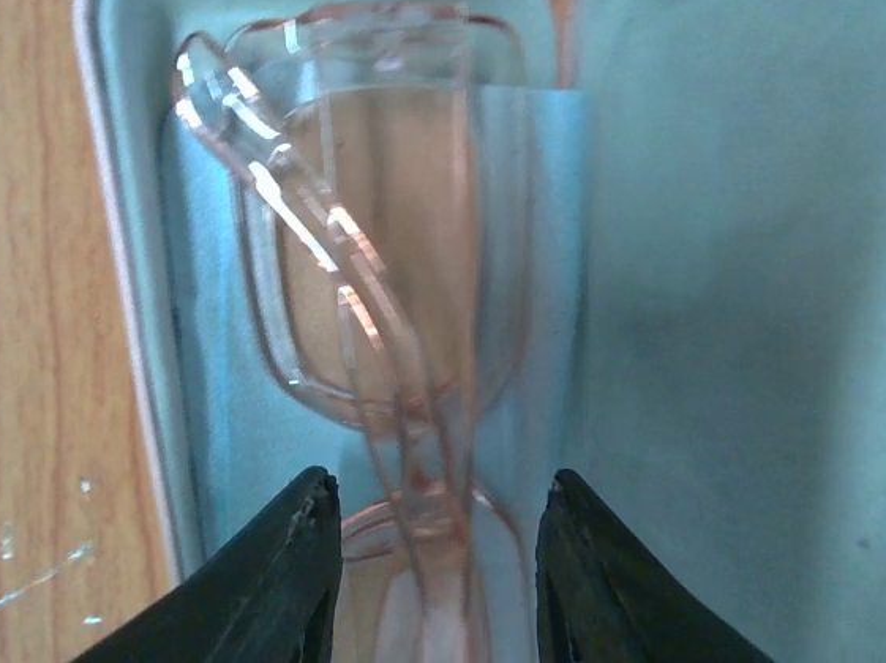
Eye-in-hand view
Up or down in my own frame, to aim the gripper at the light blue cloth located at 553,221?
Up.
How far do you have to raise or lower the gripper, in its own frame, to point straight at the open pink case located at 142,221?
0.041 metres up.
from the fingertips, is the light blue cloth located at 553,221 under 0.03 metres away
No.
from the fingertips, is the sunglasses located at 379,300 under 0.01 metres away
No.
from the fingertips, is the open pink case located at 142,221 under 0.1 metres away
Yes.
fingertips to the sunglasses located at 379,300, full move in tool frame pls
0.011 metres left, then 0.023 metres up, then 0.019 metres forward.
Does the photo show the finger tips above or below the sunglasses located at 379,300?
Below.
